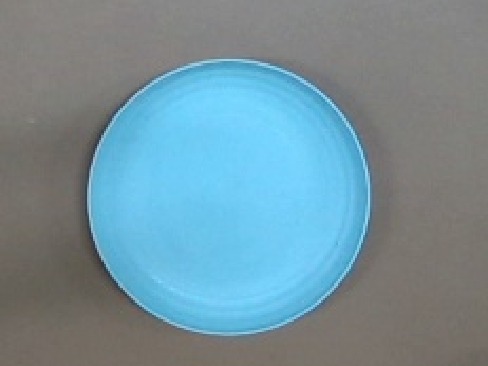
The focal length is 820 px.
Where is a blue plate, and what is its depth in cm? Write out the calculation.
Position in the image: (229, 199)
Endpoints: (87, 197), (368, 197)
Size in pixels = 368 - 87 = 281 px
Physical size ~ 20.1 cm
Depth = focal length * physical size / size in pixels = 820 * 20.1 / 281 = 58.7 cm
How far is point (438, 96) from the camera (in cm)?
58.9
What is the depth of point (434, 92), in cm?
58.9
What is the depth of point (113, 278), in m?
0.603
